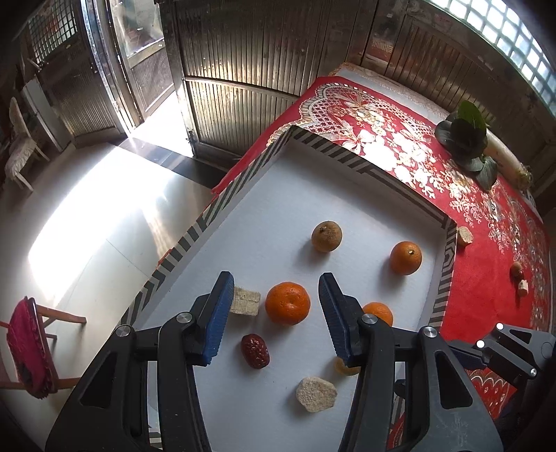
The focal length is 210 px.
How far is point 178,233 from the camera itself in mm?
1052

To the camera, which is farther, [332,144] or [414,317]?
[332,144]

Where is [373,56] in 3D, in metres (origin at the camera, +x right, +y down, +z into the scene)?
(0.278, -0.484, 0.416)

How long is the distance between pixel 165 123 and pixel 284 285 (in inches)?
71.59

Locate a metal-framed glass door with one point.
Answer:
(138, 52)

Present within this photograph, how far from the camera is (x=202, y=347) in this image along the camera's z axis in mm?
67

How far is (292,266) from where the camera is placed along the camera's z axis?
18.5 cm

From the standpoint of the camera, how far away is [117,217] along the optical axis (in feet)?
3.45

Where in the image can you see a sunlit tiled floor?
(87, 216)

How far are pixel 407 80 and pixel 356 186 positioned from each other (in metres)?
0.52

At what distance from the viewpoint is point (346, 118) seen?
289mm

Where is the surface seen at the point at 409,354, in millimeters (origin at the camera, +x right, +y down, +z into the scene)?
(54, 51, 62)

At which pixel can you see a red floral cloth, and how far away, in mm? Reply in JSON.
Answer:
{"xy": [400, 145], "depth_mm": 277}

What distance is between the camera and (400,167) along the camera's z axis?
0.831 feet

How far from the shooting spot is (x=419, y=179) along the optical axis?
24.9 cm

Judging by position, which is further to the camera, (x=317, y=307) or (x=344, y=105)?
(x=344, y=105)

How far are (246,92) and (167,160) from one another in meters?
0.81

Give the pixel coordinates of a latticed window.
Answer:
(514, 38)

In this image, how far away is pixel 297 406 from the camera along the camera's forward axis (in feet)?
0.42

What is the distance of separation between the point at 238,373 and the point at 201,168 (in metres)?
1.28

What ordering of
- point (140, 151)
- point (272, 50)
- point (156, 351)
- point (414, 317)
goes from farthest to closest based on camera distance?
1. point (140, 151)
2. point (272, 50)
3. point (414, 317)
4. point (156, 351)
